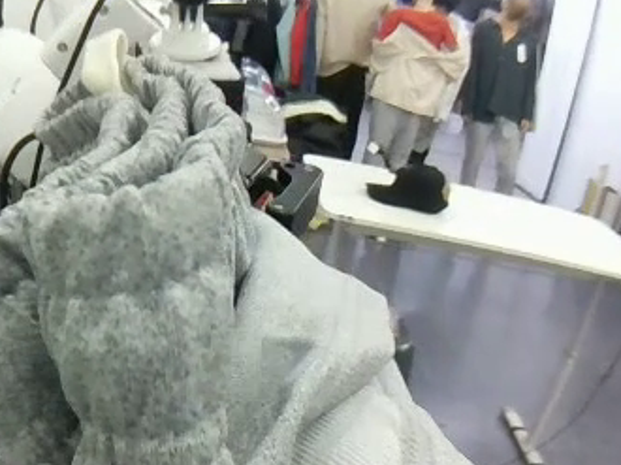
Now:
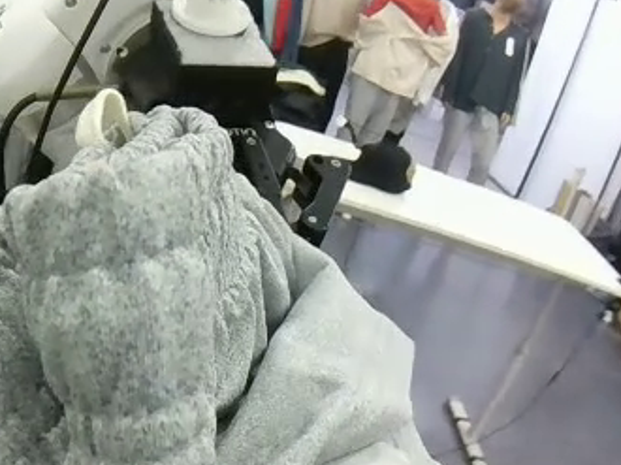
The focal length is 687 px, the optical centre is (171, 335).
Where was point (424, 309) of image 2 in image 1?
[468, 325]
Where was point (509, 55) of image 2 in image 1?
[521, 62]
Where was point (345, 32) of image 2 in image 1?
[360, 58]
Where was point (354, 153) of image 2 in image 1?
[388, 178]
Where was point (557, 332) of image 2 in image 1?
[600, 331]
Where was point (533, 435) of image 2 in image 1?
[588, 437]
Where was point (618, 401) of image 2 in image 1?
out of view
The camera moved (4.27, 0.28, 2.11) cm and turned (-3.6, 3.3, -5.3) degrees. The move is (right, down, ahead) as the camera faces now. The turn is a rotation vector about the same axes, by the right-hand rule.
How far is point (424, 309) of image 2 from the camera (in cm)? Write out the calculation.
Match in image 1: (468, 325)
Lens distortion: too large to triangulate
Depth ≈ 316.0 cm
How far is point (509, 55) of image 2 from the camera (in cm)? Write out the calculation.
Match in image 1: (521, 62)
Lens distortion: too large to triangulate
Depth ≈ 362.7 cm
